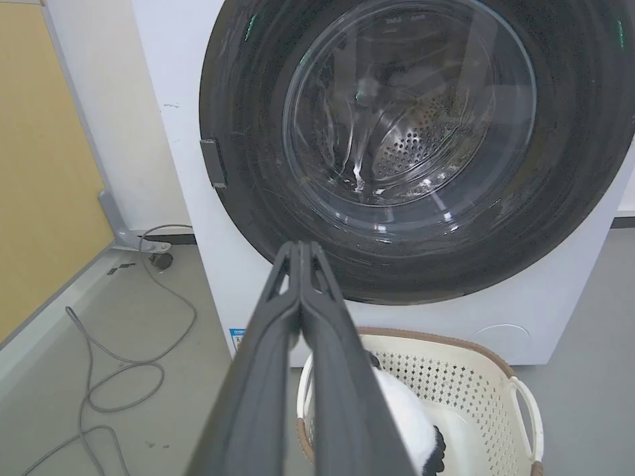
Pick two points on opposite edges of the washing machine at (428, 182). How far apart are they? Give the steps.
Real span ≈ 60.1 cm
Edges: (180, 182), (626, 182)
Span in pixels = 626 - 180 = 446 px
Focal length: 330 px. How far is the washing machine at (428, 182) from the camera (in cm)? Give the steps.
Distance from the camera = focal length · real span / span in pixels = 330 · 60.1 / 446 = 44.5 cm
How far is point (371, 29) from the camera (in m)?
0.366
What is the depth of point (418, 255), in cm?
46.9
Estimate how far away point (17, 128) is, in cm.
75.2
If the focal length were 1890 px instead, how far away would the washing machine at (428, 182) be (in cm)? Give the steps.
Distance from the camera = focal length · real span / span in pixels = 1890 · 60.1 / 446 = 254.7 cm
